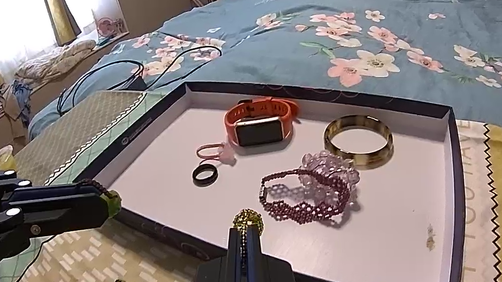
Query: What's the grasp width for the orange watch near [256, 121]? A rough figure will do.
Result: Around 0.06 m
Query: What depth would a depth sensor at the camera report for the orange watch near [256, 121]? A rough figure will do.
Result: Around 0.26 m
